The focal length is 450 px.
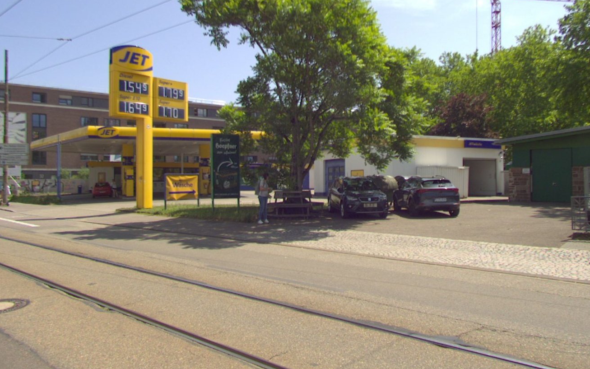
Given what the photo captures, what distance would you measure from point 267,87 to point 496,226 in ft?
35.0

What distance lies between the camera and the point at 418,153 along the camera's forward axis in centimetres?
1904

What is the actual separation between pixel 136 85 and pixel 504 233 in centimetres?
1810

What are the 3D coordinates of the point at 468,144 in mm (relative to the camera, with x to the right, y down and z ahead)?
(13527, -3045, 34651)

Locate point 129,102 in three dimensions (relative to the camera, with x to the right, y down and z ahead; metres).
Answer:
(-8.06, -3.91, 22.09)

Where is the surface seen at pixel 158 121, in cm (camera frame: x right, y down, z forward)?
(-722, -322, 2385)

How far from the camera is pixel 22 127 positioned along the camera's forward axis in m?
74.6

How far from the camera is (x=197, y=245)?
1137 centimetres

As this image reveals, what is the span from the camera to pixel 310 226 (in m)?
14.7

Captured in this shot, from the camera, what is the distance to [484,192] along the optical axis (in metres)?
38.3

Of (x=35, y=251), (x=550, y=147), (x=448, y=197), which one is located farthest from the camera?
(x=550, y=147)

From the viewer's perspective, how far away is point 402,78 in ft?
53.1

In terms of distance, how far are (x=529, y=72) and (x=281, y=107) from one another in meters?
37.0

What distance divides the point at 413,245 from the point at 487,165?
3063 cm

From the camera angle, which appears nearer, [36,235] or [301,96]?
[36,235]

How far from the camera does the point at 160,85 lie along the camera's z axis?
913 inches

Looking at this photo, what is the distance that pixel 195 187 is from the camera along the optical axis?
21870 mm

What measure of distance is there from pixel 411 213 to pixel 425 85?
19.1 ft

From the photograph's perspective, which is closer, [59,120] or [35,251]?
[35,251]

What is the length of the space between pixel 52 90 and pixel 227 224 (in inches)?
2933

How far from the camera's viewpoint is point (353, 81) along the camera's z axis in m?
14.8

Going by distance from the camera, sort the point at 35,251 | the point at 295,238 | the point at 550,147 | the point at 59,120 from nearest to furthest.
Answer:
the point at 35,251 → the point at 295,238 → the point at 550,147 → the point at 59,120

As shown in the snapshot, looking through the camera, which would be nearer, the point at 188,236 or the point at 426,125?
the point at 188,236
